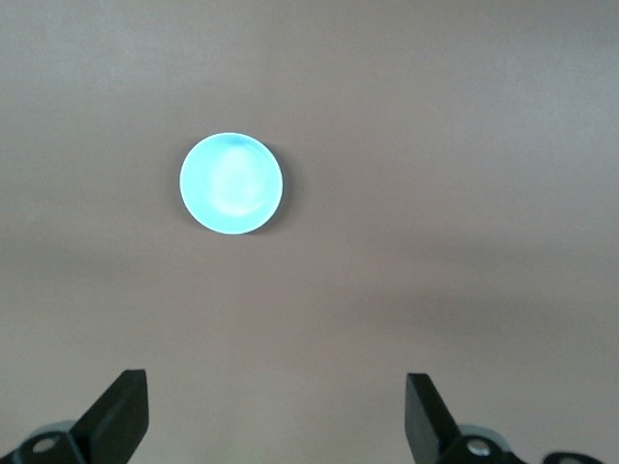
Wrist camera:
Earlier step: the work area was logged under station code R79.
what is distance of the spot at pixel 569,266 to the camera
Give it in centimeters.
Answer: ~58.5cm.
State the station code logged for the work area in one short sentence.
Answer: The work area was logged under station code R79.
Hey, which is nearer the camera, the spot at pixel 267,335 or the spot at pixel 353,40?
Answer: The spot at pixel 353,40.
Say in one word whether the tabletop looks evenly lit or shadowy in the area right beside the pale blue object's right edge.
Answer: Shadowy
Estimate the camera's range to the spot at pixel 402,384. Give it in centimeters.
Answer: ~62.5cm.
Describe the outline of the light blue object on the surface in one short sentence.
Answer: The light blue object has a round outline.
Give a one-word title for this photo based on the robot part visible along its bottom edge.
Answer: Gripper
